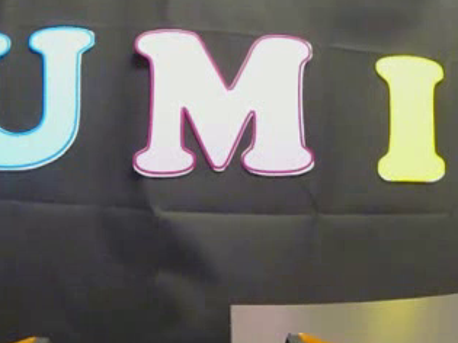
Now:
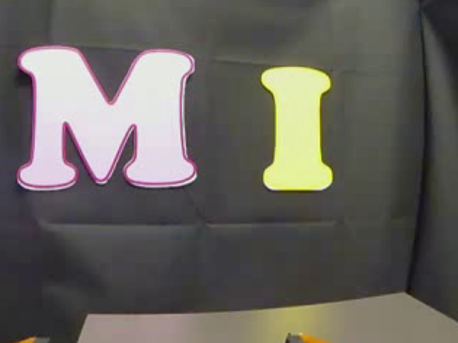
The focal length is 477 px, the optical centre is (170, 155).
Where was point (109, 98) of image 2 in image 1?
[228, 83]
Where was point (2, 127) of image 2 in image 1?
[117, 111]
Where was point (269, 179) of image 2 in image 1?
[384, 169]
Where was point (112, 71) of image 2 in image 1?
[230, 56]
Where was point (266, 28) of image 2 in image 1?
[379, 16]
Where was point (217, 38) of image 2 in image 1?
[332, 25]
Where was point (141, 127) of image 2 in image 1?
[260, 113]
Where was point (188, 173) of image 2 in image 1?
[305, 162]
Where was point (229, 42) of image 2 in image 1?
[343, 30]
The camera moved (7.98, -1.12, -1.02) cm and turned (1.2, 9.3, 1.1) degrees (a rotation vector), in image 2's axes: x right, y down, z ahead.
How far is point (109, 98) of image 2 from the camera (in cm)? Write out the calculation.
Match in image 1: (228, 83)
Lens distortion: too large to triangulate
Depth by eye ≈ 92.2 cm
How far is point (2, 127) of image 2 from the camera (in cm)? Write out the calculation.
Match in image 1: (117, 111)
Lens distortion: too large to triangulate
Depth by eye ≈ 87.7 cm
